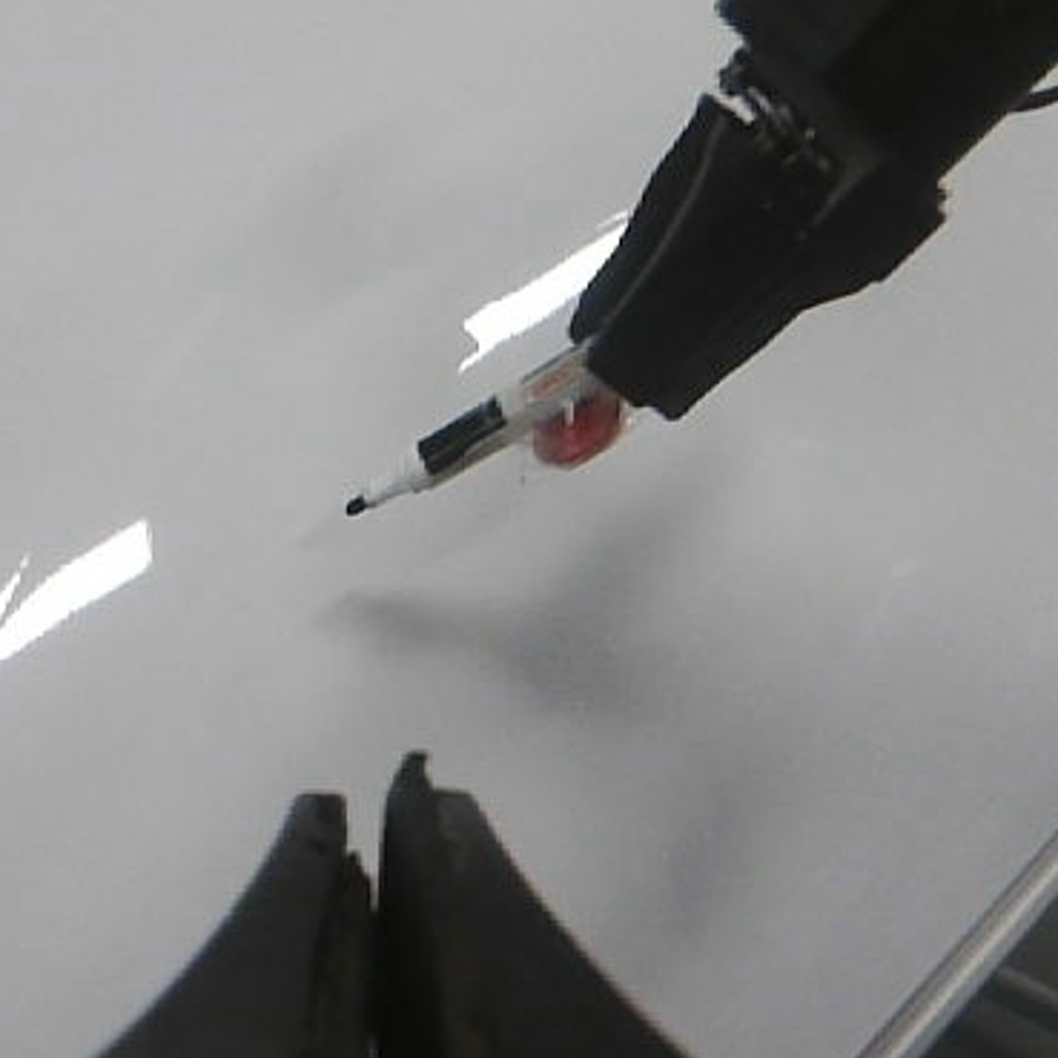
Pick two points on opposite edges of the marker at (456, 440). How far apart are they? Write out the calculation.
Real span ≈ 7.8 cm
Edges: (363, 489), (589, 371)
Span in the image = √((589 - 363)² + (489 - 371)²) = 255 px
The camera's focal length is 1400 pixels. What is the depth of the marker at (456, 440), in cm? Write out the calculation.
Distance from the camera = focal length · real span / span in the image = 1400 · 7.8 / 255 = 42.8 cm
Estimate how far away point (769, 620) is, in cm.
52.1
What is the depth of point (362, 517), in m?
0.464
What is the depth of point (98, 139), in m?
0.446
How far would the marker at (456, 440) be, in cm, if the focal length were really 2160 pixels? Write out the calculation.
Distance from the camera = focal length · real span / span in the image = 2160 · 7.8 / 255 = 66.1 cm
